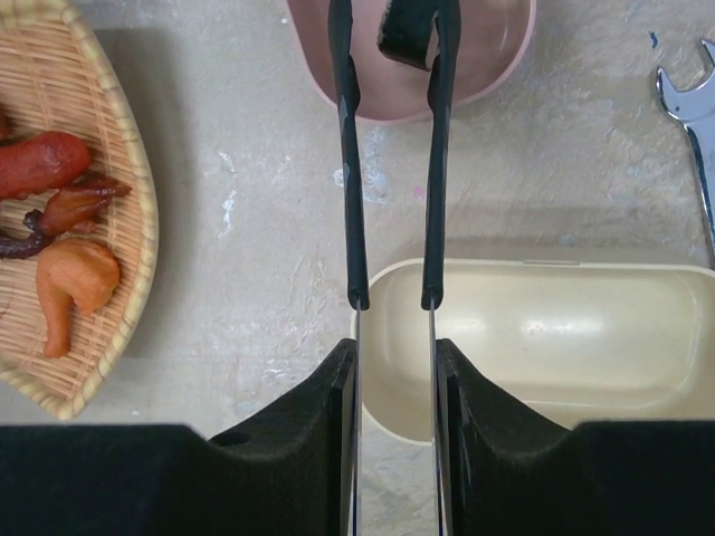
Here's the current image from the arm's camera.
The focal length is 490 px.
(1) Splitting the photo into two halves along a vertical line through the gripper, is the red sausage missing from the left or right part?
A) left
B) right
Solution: B
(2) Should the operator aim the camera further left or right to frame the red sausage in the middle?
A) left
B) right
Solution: A
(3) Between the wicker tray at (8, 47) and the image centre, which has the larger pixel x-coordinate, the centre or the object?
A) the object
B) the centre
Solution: B
